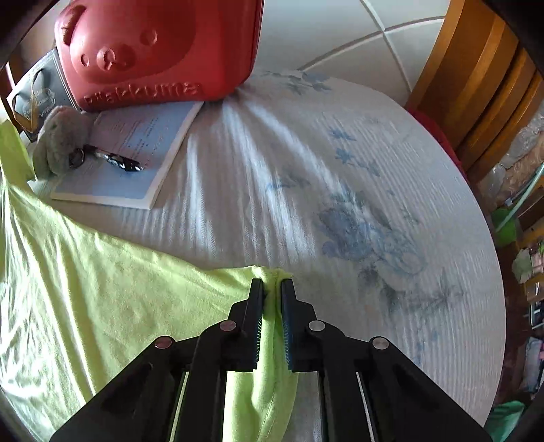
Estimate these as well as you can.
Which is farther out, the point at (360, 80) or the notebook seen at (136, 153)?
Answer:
The point at (360, 80).
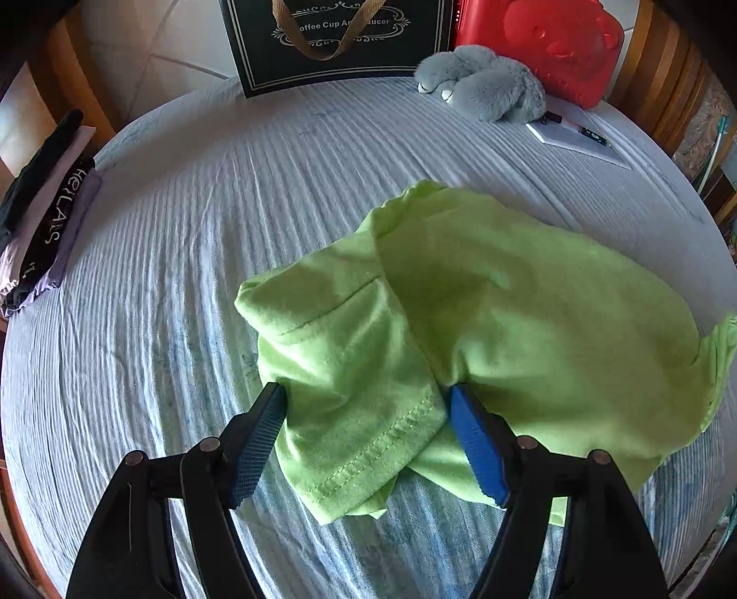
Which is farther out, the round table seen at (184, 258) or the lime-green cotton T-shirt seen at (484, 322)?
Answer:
The round table.
